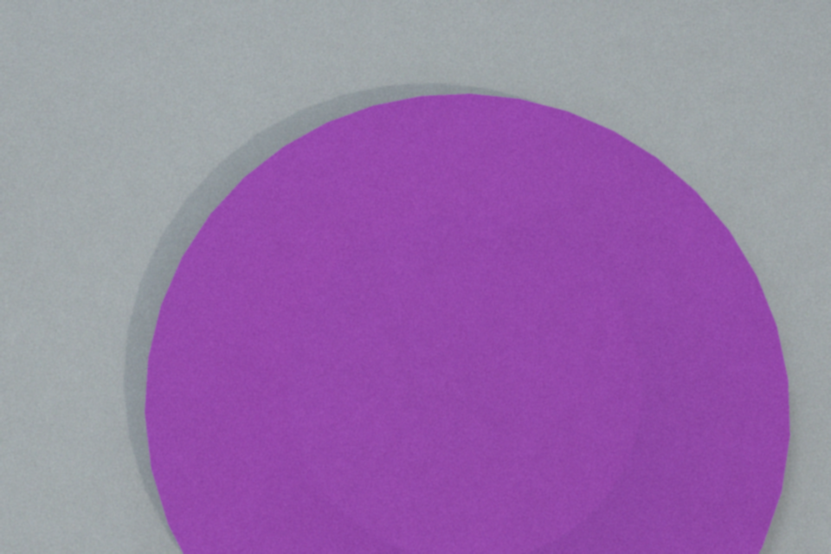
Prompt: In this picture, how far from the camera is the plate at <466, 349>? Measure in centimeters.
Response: 28.5 cm.

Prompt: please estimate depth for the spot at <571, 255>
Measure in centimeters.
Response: 29.7 cm.

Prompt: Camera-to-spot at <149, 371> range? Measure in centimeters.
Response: 27.2 cm.

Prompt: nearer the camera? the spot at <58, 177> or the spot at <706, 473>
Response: The spot at <706, 473>.

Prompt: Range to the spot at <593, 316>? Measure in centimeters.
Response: 28.9 cm.

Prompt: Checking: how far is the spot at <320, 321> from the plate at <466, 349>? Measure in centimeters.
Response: 5.1 cm.

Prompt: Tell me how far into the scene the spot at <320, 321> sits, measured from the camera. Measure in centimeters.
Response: 28.8 cm.

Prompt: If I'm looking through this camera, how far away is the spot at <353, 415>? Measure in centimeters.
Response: 27.7 cm.

